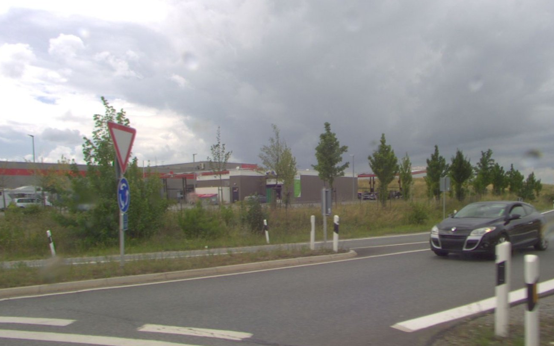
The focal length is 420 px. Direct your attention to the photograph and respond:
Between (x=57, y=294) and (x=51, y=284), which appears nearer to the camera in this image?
(x=57, y=294)

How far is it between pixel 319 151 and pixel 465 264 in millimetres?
21891

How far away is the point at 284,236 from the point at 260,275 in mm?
10878

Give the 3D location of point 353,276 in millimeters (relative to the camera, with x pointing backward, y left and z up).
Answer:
(-8395, -1580, -2029)

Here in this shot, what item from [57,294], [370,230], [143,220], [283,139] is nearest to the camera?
[57,294]

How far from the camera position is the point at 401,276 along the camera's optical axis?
26.6ft

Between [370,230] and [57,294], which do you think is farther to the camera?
[370,230]

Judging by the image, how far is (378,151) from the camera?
32815 mm

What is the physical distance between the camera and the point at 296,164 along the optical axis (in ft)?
112

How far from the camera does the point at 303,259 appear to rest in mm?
10392

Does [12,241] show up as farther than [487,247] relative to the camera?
Yes

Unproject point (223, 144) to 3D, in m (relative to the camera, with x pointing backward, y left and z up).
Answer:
(-33.67, 4.14, 2.14)

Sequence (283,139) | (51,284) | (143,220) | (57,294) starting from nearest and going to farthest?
(57,294)
(51,284)
(143,220)
(283,139)

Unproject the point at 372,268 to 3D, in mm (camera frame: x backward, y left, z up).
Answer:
(-9299, -2188, -2079)

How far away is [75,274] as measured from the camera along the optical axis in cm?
868

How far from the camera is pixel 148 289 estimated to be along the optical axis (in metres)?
7.58

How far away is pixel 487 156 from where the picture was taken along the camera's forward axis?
2160 inches

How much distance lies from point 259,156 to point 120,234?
11286 millimetres

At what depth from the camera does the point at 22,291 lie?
24.9 feet

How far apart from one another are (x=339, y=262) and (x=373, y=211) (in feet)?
65.3

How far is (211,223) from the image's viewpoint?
20.3 meters

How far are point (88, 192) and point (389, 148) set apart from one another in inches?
840

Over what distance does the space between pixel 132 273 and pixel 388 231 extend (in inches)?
646
